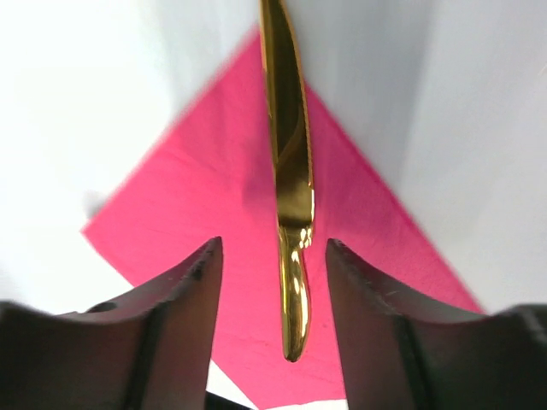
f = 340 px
- Is it the pink napkin @ (197, 222) or the gold knife @ (287, 154) that's farther from the camera?
- the pink napkin
- Could you estimate how far the spot at (197, 362) is from the camera? No need to be exact. Spell it out.
- one hundred two millimetres
- Estimate the distance from the camera to the spot at (230, 177). No need to be exact. Spell it out.
- one hundred seventy millimetres
